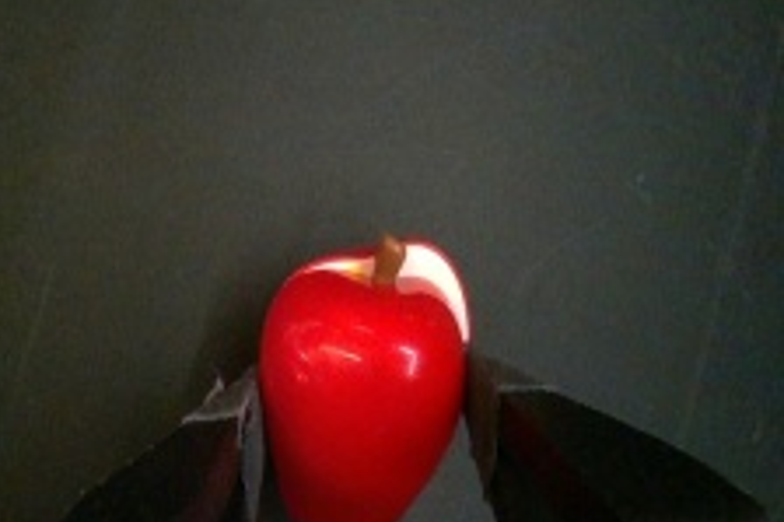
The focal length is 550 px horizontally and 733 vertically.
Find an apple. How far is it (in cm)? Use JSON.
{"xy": [362, 366], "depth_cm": 12.2}
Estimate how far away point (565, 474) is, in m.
0.091
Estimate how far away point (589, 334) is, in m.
0.212
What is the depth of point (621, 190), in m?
0.218
